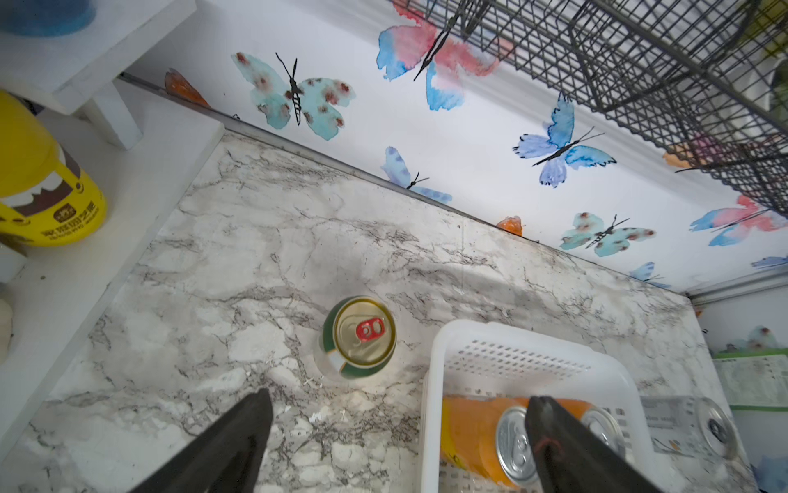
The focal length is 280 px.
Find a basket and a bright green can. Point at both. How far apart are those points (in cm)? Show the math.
Basket: pixel (491, 358), depth ~ 31.1 cm
Bright green can: pixel (357, 337), depth ~ 22.3 cm
Difference across the image ~ 14.5 cm
Depth difference = 31.1 - 22.3 = 8.8 cm
Distance = sqrt(difference across the image**2 + depth difference**2) = sqrt(14.5**2 + 8.8**2) = 17.0 cm
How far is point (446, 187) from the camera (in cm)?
45.5
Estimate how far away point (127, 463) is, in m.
0.229
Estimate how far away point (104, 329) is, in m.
0.256
